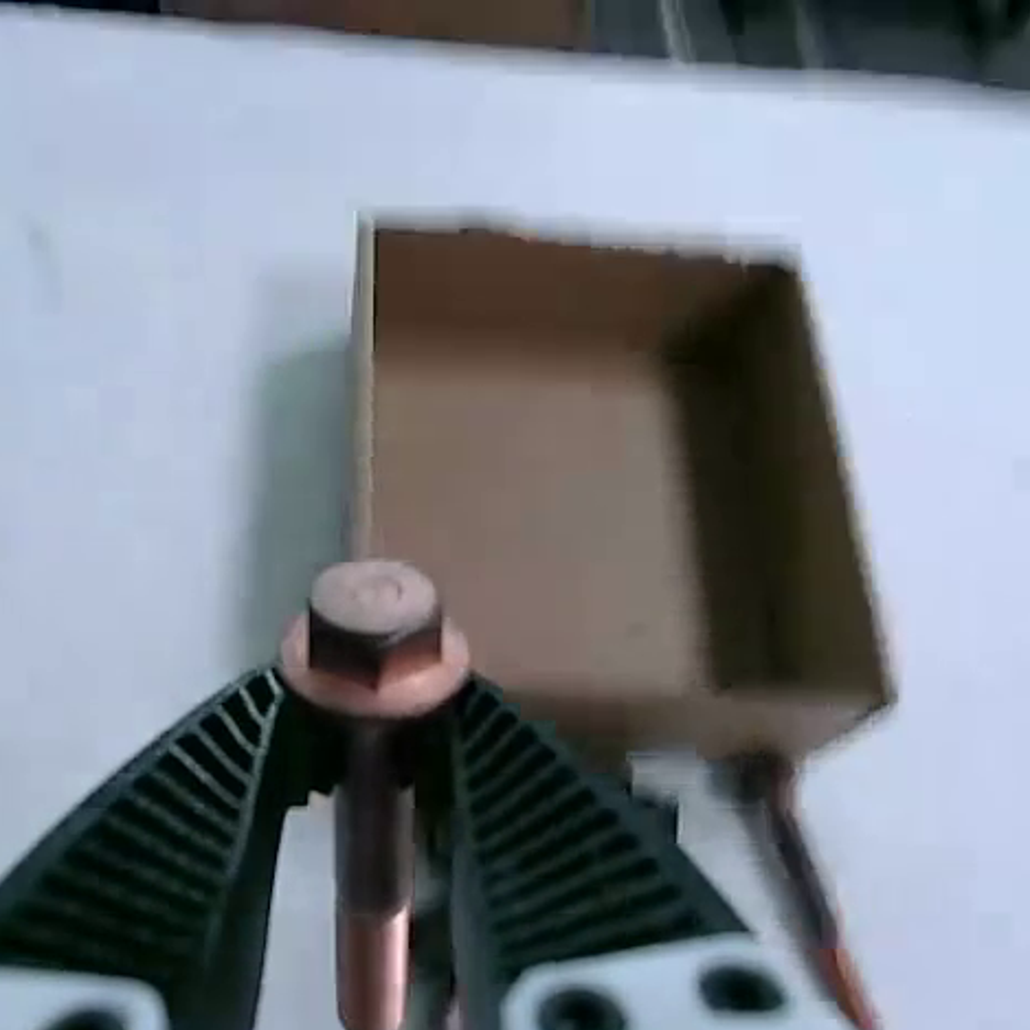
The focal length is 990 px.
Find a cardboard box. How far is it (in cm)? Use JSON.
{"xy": [598, 429], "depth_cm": 37.1}
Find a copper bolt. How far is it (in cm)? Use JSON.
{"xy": [374, 653], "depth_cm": 11.3}
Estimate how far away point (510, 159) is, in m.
0.430
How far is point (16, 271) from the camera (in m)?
0.369
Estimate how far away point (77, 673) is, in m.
0.300
